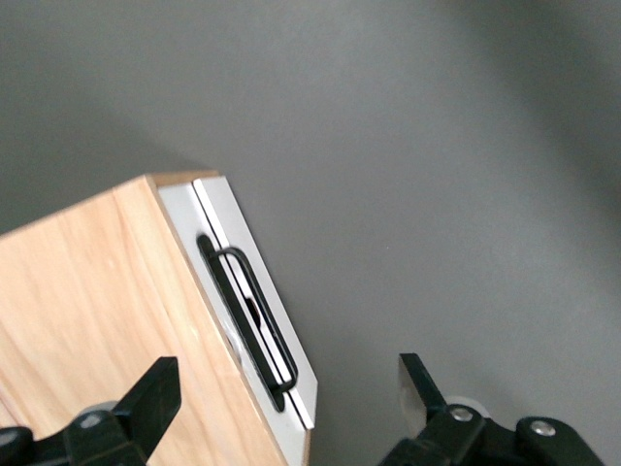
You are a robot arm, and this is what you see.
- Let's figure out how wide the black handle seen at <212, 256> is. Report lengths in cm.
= 3.6
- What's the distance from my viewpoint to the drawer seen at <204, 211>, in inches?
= 16.3
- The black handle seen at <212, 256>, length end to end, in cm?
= 16.7
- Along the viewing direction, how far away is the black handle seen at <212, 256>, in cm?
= 36.8
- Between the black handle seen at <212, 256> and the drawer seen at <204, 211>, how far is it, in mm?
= 71
